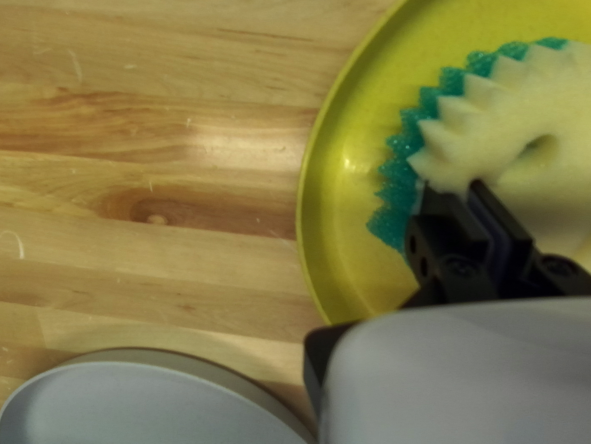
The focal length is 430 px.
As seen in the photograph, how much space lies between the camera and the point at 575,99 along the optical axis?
0.478 feet

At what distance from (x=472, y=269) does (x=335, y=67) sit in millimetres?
111

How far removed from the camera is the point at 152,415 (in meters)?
0.301

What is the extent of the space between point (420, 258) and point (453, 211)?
18 mm

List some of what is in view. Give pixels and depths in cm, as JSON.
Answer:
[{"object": "sponge", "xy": [585, 107], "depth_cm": 14.7}]

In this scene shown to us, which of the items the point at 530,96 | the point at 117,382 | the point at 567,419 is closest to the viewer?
the point at 567,419

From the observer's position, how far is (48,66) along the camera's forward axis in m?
0.199

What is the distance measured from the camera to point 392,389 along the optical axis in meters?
0.068

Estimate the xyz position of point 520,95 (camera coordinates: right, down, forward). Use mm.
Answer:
(72, -41, 143)

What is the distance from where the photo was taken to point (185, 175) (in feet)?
0.713

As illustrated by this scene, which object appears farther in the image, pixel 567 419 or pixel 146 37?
pixel 146 37

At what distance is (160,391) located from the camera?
0.288m

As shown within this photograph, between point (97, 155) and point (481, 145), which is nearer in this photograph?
point (481, 145)

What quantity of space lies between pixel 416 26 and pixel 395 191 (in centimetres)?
6.5

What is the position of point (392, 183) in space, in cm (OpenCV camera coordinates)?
(3.7, -1.5, 16.8)

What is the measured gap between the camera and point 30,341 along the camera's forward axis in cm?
28.6

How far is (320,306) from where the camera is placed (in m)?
0.212

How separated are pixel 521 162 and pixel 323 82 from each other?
84mm
